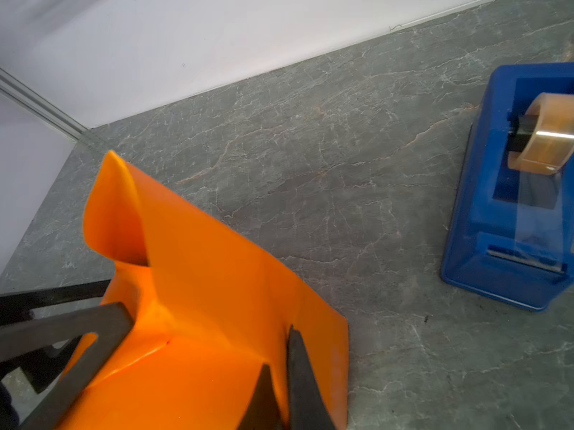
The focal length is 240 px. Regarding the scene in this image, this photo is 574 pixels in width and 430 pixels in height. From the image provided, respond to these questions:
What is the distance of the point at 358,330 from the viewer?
0.21 m

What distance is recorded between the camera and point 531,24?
256 mm

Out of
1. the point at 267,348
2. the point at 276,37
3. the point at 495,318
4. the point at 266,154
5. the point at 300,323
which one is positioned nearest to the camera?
the point at 267,348

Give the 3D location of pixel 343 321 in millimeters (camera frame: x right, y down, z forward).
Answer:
(47, 81, 200)

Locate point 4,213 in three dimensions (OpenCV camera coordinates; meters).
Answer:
(-0.583, -0.004, 0.495)

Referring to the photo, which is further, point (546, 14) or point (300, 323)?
point (546, 14)

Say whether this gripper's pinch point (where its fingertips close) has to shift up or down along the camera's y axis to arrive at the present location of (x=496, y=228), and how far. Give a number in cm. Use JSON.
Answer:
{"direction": "up", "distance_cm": 4.0}

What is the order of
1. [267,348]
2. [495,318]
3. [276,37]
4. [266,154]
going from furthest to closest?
[276,37], [266,154], [495,318], [267,348]

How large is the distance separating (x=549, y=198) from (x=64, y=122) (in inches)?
34.26

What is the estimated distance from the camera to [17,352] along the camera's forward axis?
104 millimetres

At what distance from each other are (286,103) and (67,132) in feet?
2.01

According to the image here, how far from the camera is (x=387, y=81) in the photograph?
299 mm

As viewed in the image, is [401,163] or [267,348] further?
[401,163]

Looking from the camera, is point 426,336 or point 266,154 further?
point 266,154

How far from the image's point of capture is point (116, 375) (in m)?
0.12

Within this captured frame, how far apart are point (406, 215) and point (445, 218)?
0.102 ft

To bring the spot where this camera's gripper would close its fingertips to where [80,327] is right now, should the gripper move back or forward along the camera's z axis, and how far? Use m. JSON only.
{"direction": "forward", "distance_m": 0.021}

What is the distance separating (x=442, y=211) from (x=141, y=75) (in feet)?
1.86

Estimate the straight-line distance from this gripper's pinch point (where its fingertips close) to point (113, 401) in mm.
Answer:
82

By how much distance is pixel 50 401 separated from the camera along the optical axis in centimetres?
10.7

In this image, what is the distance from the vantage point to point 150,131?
476 millimetres

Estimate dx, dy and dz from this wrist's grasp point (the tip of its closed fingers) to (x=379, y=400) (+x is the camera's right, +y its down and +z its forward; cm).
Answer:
(7.0, 8.2, 8.8)

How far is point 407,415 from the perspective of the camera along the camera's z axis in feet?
0.57

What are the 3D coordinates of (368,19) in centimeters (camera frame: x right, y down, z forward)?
(11.9, -26.7, 34.3)

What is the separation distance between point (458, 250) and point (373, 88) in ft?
0.72

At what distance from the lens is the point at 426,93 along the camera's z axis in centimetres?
27.2

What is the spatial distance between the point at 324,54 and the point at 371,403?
40.8 centimetres
